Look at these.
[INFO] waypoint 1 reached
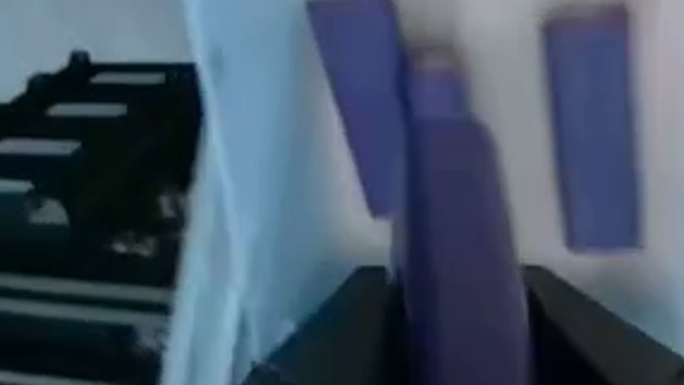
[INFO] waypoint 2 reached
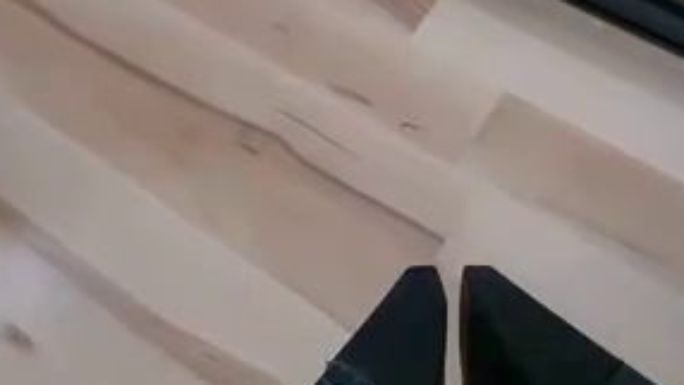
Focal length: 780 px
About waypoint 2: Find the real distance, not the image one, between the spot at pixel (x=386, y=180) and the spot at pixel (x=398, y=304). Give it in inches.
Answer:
about 10.8 in
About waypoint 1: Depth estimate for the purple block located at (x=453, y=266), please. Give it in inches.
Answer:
about 3.5 in
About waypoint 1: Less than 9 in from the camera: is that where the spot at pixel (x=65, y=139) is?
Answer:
no
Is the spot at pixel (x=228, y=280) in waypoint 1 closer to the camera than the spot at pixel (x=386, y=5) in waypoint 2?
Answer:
yes
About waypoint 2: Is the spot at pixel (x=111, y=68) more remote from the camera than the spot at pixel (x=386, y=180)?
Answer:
yes
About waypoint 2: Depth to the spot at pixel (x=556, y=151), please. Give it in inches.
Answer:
about 13.7 in
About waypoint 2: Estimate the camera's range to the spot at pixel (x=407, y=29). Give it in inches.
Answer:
about 15.0 in
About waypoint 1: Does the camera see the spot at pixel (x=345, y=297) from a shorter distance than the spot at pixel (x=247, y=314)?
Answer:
yes
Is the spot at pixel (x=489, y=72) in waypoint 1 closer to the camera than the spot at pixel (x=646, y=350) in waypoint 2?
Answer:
yes
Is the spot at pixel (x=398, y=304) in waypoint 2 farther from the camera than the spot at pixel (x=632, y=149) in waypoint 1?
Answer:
no
